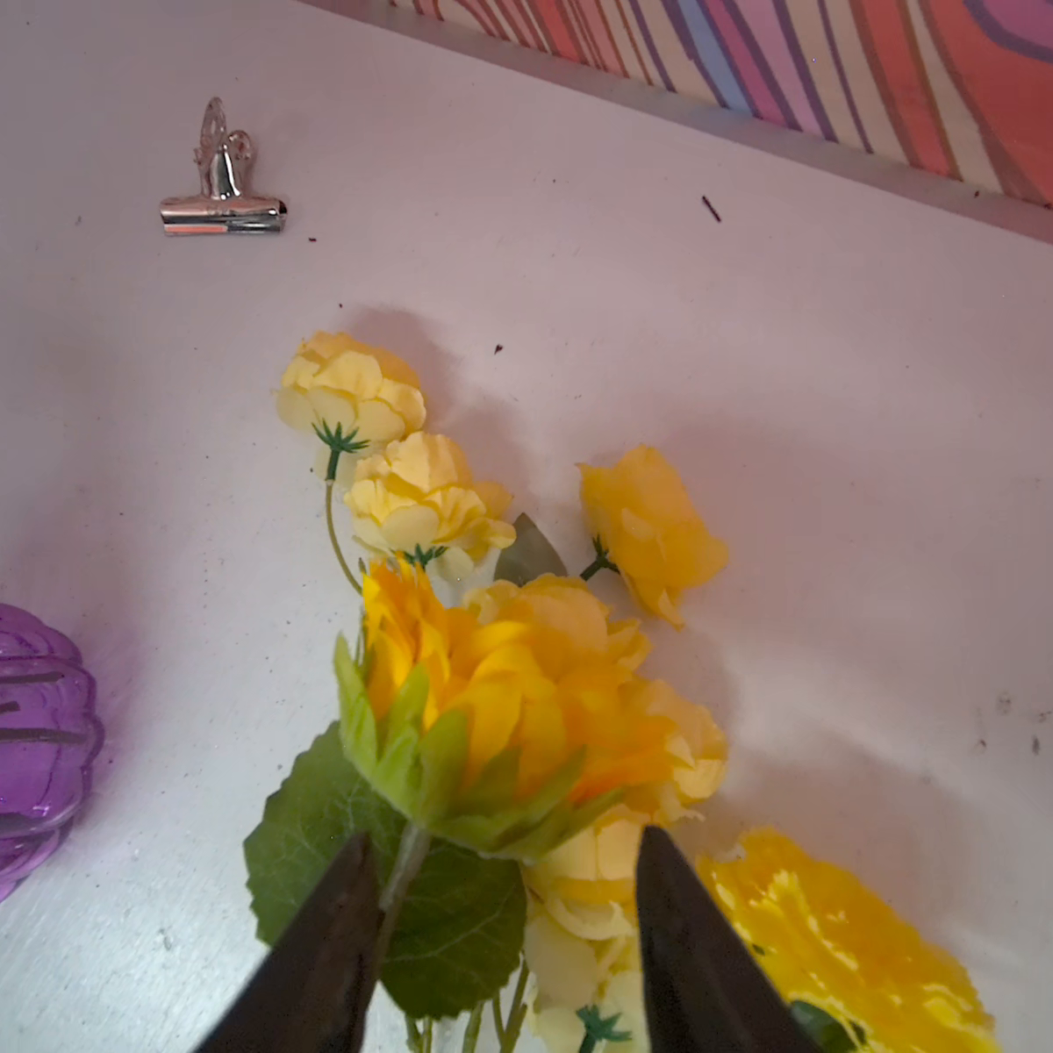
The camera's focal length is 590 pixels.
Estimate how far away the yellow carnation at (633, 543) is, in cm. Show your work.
True size ≈ 3.6 cm
Edges: (601, 565), (691, 504)
Size in pixels = √((691 − 601)² + (565 − 504)²) = 109 px
Depth = focal length × true size ÷ size in pixels = 590 × 3.6 ÷ 109 = 19.5 cm
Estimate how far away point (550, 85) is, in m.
0.292
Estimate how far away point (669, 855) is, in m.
0.084
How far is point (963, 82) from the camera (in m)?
0.246
